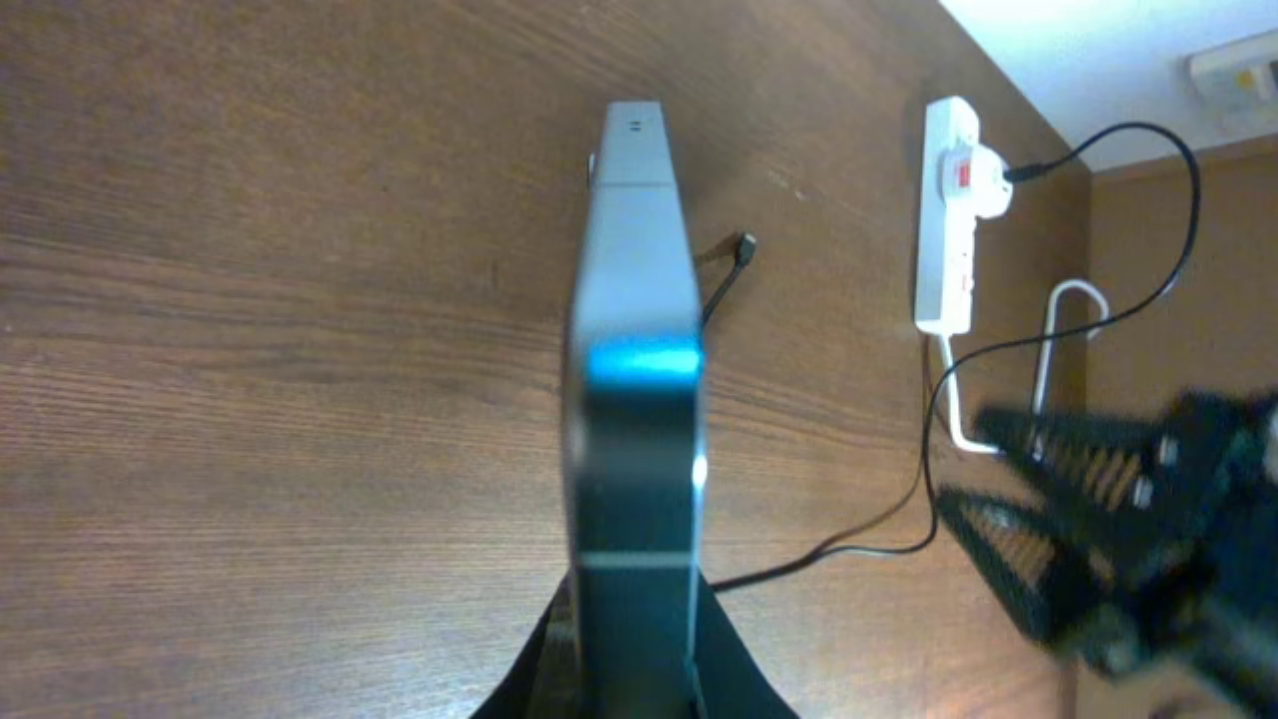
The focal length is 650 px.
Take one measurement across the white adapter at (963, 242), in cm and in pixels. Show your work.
Actual size ~ 20.3 cm
Edges: (959, 331), (970, 104)
Size in the image = sqrt((970 - 959)**2 + (331 - 104)**2) = 227 px
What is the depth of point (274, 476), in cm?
24.1
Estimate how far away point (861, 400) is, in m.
0.498
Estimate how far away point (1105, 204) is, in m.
0.866
